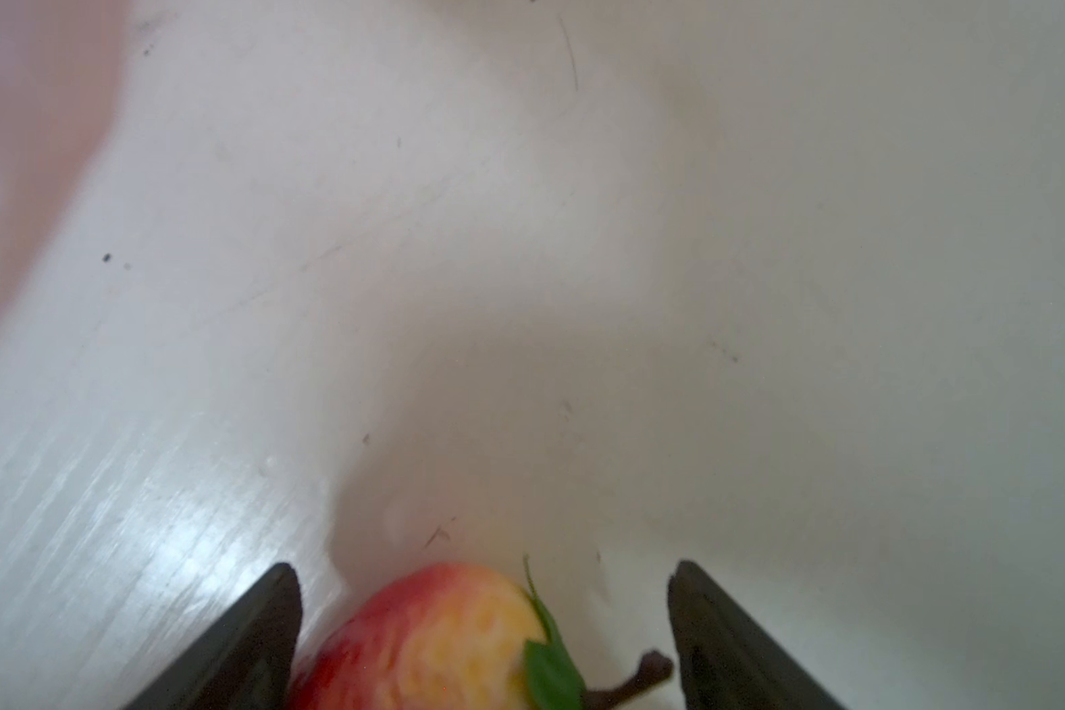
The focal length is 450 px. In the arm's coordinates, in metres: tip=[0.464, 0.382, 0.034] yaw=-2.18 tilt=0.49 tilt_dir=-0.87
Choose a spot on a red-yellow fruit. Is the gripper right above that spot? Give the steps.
Red-yellow fruit: at (437, 652)
Where the gripper would land: (477, 588)
Error right in the image: about -0.009 m
Error up in the image: about -0.004 m
Image right, in the arm's axes = (cos(yaw), sin(yaw)) = (cos(-2.18), sin(-2.18)) = (-0.572, -0.820)
Image up, in the arm's axes = (-sin(yaw), cos(yaw)) = (0.820, -0.572)
Move = error right * image right + error up * image up = -0.009 * (-0.572, -0.820) + (-0.004) * (0.820, -0.572) = (0.002, 0.010) m
Goal = tip + move = (0.464, 0.382) + (0.002, 0.010) = (0.466, 0.392) m
Distance to move = sqrt(0.002^2 + 0.010^2) = 0.010 m
Lined up (within 0.02 m)? 0.010 < 0.02, so yes
